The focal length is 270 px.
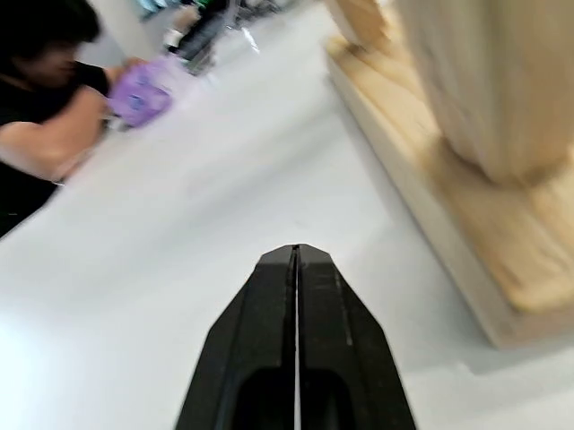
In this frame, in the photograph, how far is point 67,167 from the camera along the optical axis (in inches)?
21.95

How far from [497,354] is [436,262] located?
35 mm

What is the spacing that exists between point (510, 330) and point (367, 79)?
15.8cm

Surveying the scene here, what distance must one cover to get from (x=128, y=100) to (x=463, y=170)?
584 millimetres

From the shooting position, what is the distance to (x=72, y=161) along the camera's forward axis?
562 millimetres

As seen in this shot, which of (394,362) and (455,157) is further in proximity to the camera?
(455,157)

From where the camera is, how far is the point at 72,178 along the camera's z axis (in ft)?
1.853

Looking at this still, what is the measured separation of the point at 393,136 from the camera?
0.124 meters

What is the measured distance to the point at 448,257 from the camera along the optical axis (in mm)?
103

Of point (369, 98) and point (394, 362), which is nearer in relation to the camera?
point (394, 362)

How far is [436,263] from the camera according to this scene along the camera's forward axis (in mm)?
107

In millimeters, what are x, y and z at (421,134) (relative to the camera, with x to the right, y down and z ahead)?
(55, -42, 116)

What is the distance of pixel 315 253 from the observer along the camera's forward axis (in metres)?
0.084

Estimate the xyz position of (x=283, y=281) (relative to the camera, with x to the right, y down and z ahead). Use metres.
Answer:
(-0.002, 0.012, 0.071)

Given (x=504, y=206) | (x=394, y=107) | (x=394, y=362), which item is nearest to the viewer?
(x=394, y=362)

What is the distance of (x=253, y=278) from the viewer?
0.072 m

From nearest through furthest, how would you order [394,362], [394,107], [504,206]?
[394,362]
[504,206]
[394,107]

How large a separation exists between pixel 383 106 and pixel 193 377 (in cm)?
15.0

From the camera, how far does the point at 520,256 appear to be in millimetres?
77

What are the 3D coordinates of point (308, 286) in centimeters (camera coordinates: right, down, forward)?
(0.4, 1.3, 6.8)

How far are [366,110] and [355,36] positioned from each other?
0.293ft
